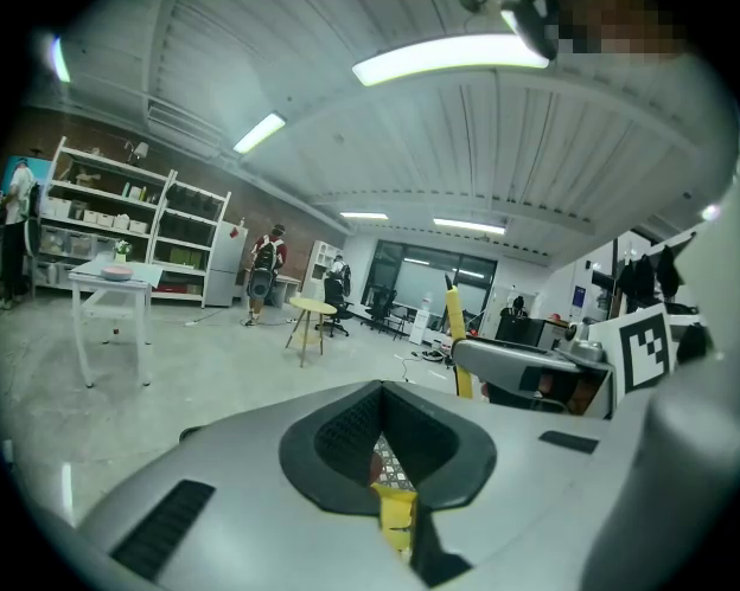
Comparing how far pixel [439, 364] and pixel [427, 282] are from the camera, the nearer is pixel [439, 364].
Measured from the camera, pixel [485, 198] is 2.26 m away.
In this image, the depth of pixel [518, 288] is roughly 3.43 m.
Measured from the camera, pixel [383, 214] is 3.41 m away.
